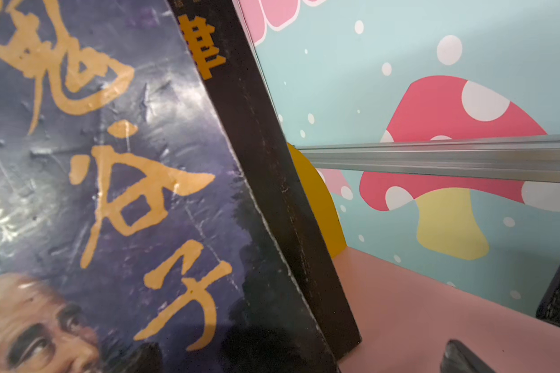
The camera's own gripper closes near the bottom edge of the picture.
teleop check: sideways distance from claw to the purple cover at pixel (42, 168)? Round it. Lining my fingers up with the purple cover at pixel (42, 168) takes a sideways move of 3 inches to the left.
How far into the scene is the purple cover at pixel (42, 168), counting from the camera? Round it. The camera's distance to the purple cover at pixel (42, 168) comes out to 4 inches.
